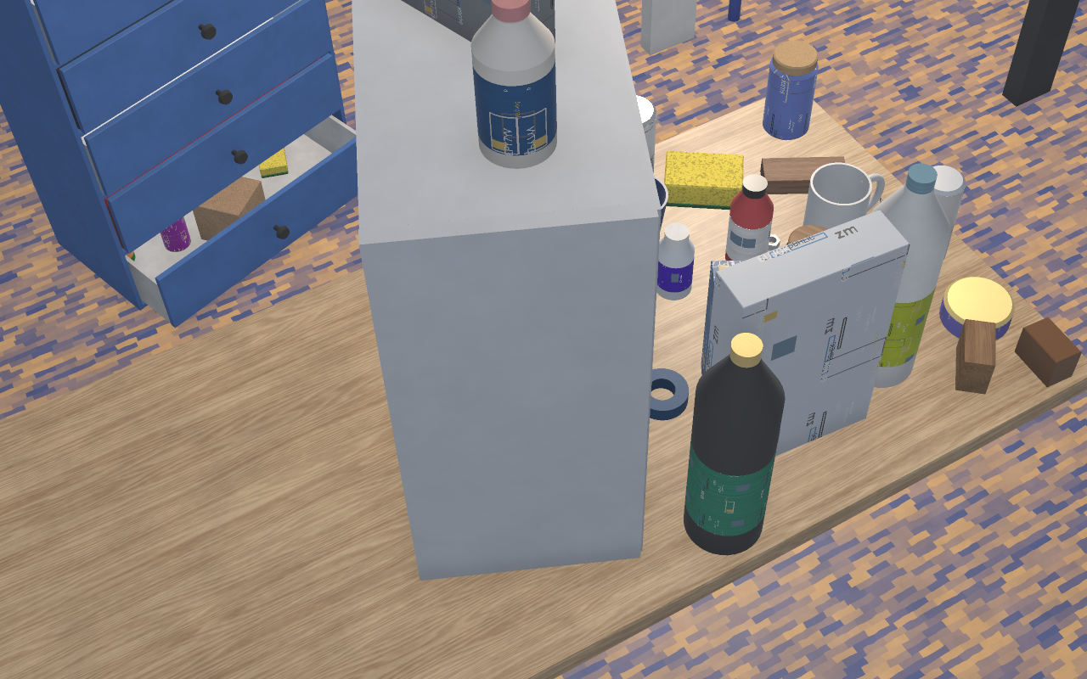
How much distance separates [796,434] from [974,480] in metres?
0.976

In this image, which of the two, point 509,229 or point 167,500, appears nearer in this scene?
point 509,229

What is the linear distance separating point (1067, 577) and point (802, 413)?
99.5 cm

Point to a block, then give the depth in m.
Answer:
(1047, 351), 1.672 m

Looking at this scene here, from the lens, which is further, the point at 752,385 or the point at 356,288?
the point at 356,288

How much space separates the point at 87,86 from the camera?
237.1 cm

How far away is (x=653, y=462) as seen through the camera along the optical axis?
1.644m

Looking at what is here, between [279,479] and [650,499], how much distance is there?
1.392 ft

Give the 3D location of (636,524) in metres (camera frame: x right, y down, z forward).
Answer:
(0.098, 0.195, 1.510)

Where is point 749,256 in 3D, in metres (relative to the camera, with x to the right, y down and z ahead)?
(0.259, -0.104, 1.802)

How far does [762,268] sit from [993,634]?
1.137 meters

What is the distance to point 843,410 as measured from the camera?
5.370 ft

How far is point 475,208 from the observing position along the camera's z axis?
1165mm

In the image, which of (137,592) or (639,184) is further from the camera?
(137,592)

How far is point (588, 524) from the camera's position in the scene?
150.2 cm

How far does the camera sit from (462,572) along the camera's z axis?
1549 mm

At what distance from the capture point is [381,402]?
1708 millimetres

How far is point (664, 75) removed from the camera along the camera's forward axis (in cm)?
317.3
